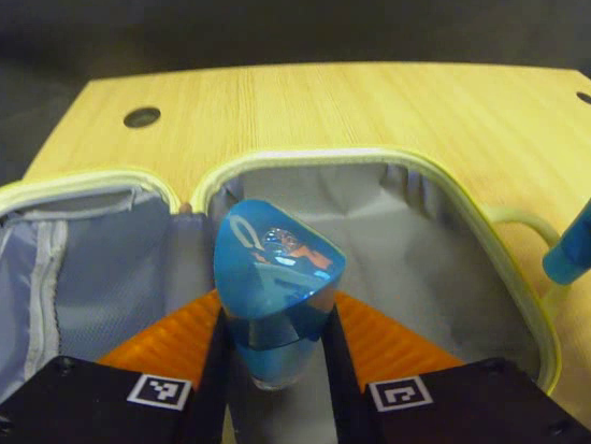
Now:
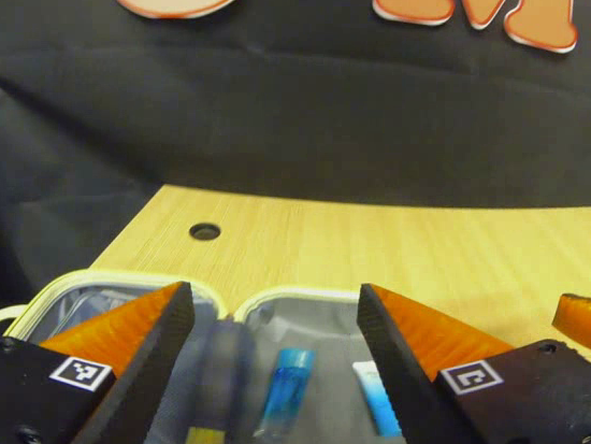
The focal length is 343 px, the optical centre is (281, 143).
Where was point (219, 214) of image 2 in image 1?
[156, 96]
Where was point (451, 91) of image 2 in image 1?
out of view
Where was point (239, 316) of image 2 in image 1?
[197, 204]
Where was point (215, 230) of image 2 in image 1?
[154, 113]
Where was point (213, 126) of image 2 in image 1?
out of view
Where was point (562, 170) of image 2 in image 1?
[528, 29]
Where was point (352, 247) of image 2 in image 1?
[319, 106]
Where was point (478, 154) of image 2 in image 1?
[440, 3]
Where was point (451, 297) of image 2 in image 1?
[445, 155]
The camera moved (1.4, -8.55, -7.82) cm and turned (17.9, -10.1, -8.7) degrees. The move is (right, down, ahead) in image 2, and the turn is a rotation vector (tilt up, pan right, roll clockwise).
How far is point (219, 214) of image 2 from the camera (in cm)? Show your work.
Match in image 1: (156, 96)
Lens distortion: too large to triangulate
Estimated depth ≈ 61.6 cm
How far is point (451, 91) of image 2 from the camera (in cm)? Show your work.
Match in image 1: out of view, so can't triangulate
Estimated depth ≈ 50.1 cm
